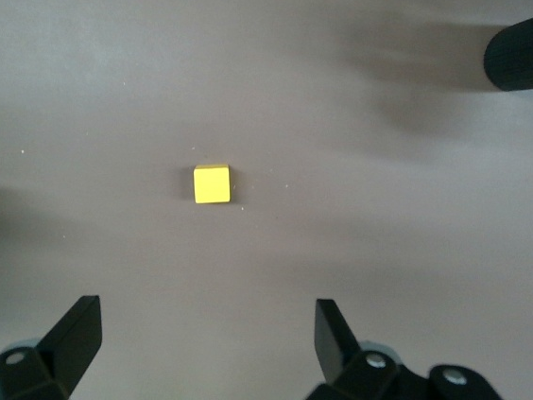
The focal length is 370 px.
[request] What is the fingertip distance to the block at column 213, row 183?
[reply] Approximately 36.0 centimetres
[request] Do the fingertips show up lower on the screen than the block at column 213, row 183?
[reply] Yes
